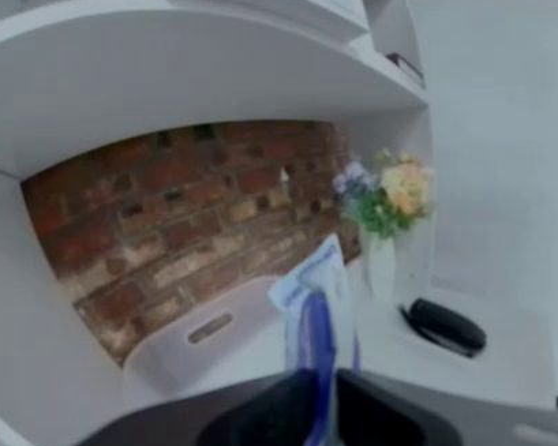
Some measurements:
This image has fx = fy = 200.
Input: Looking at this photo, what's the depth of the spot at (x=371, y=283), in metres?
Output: 0.522 m
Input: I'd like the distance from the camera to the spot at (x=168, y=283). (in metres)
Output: 0.376 m
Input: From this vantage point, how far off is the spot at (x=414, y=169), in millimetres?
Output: 417 mm
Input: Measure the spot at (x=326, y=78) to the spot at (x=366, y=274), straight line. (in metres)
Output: 0.541 m
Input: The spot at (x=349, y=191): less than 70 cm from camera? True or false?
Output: true
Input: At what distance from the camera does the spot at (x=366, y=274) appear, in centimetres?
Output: 59.7 cm
